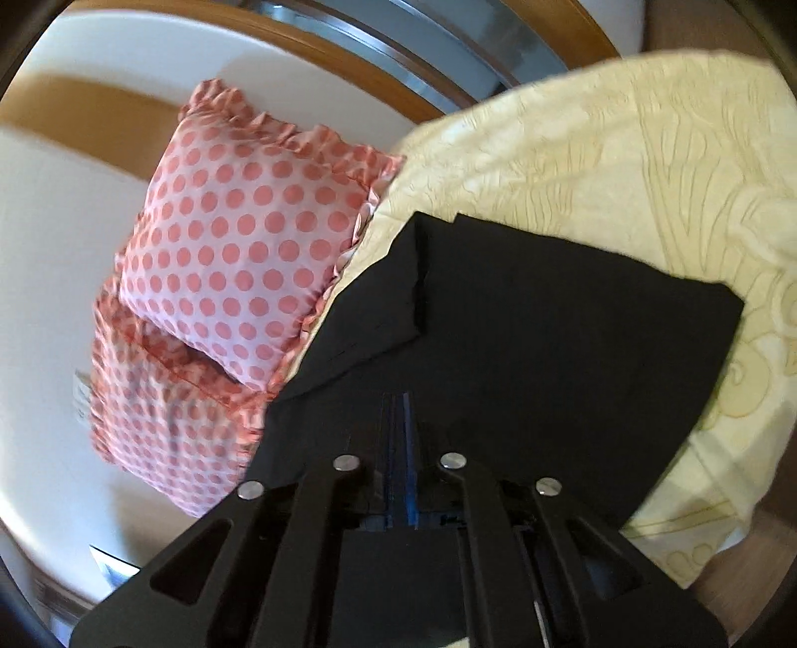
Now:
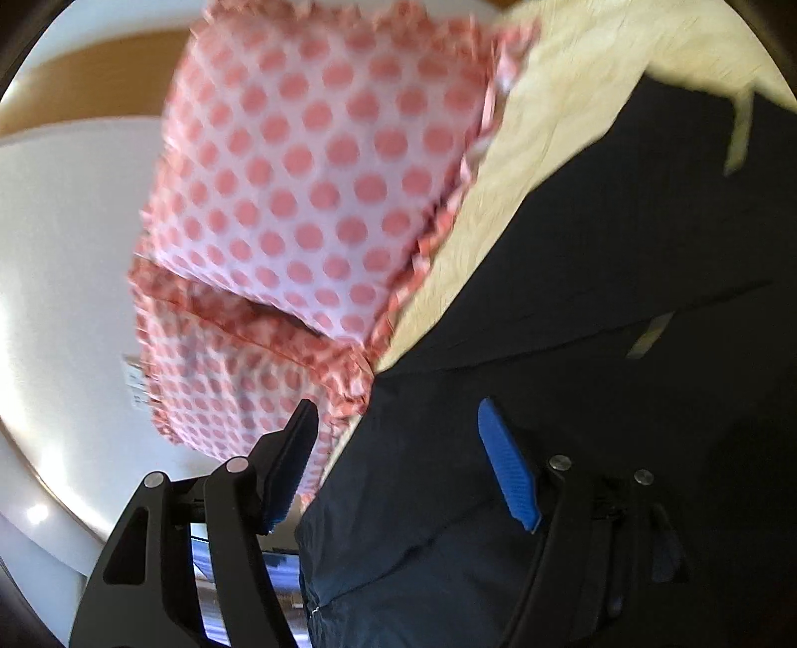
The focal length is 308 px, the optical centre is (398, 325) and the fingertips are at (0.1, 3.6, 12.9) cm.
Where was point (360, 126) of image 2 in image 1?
[271, 235]
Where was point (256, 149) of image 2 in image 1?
[205, 237]
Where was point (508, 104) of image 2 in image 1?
[370, 224]
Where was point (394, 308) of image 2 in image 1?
[285, 364]
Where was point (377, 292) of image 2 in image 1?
[275, 352]
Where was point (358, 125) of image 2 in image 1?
[271, 234]
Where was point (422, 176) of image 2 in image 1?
[307, 275]
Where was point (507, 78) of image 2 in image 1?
[372, 204]
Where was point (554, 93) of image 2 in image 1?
[387, 221]
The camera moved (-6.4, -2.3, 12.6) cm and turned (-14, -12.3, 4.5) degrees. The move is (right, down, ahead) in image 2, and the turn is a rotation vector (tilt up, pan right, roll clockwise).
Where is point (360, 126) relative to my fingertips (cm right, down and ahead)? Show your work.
Same point in image 1: (271, 235)
Lens distortion: too large to triangulate
Depth ≈ 21.3 cm
Right of the camera ≈ -3.1 cm
Down from the camera ≈ -16.3 cm
From the fingertips = (right, down, depth) − fingertips = (-3.1, -16.3, 21.3) − (0.1, 3.6, 12.9) = (-3.2, -19.9, 8.4) cm
Would the fingertips close on that exact spot? no
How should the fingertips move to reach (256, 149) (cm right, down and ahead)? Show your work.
Same point in image 1: (205, 237)
Lens distortion: too large to triangulate
Depth ≈ 22.3 cm
Right of the camera ≈ -12.8 cm
Down from the camera ≈ -15.8 cm
From the fingertips = (right, down, depth) − fingertips = (-12.8, -15.8, 22.3) − (0.1, 3.6, 12.9) = (-12.9, -19.4, 9.4) cm
Would the fingertips close on that exact spot? no
